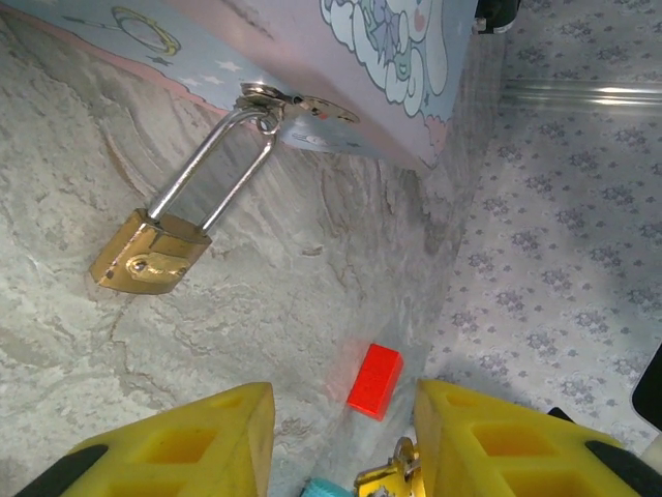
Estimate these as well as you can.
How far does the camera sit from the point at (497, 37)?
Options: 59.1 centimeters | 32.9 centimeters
59.1 centimeters
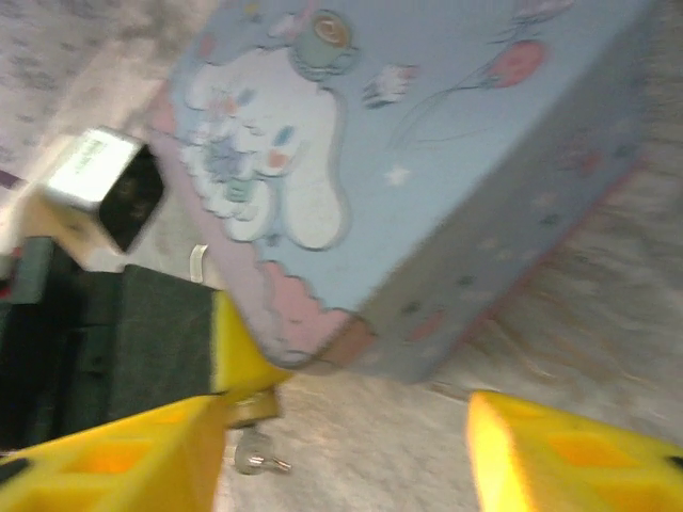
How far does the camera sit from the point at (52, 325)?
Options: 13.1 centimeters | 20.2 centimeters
13.1 centimeters
